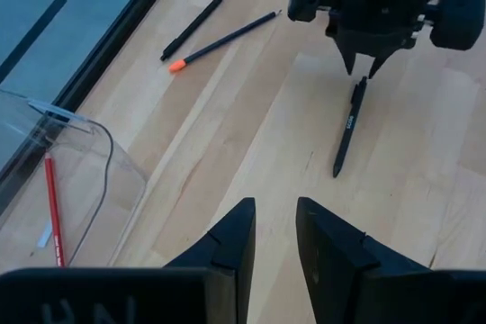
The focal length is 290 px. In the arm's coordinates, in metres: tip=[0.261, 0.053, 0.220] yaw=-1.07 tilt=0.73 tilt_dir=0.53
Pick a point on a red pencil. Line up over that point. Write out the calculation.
Red pencil: at (49, 167)
Spot straight below the gripper: (265, 259)
Offset right in the image: about -0.273 m
Offset up in the image: about 0.112 m
Image right, in the arm's axes = (cos(yaw), sin(yaw)) = (cos(-1.07), sin(-1.07)) = (0.480, -0.877)
Image up, in the arm's axes = (-sin(yaw), cos(yaw)) = (0.877, 0.480)
Move = offset right * image right + offset up * image up = -0.273 * (0.480, -0.877) + 0.112 * (0.877, 0.480) = (-0.033, 0.293) m
New position = tip + move = (0.261, 0.053) + (-0.033, 0.293) = (0.228, 0.346) m
Length of the move = sqrt((-0.033)^2 + 0.293^2) = 0.295 m
Already lined up (within 0.02 m)? 0.295 >= 0.02, so no
